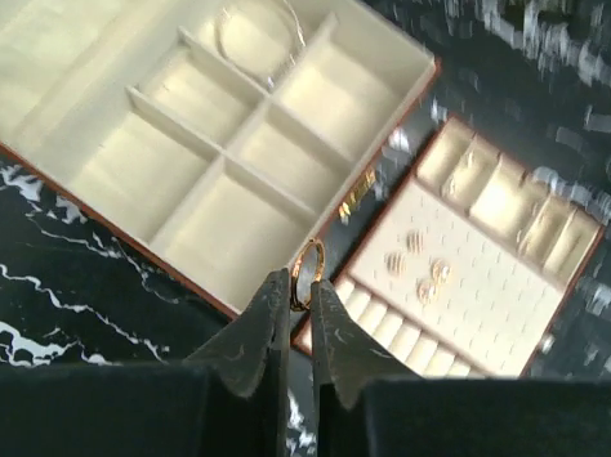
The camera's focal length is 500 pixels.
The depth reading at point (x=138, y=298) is 360 mm.
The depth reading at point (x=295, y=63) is 370 mm.
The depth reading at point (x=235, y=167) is 362 mm.
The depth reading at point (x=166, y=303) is 362 mm.
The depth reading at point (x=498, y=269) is 378 mm.
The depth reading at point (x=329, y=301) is 124 mm.
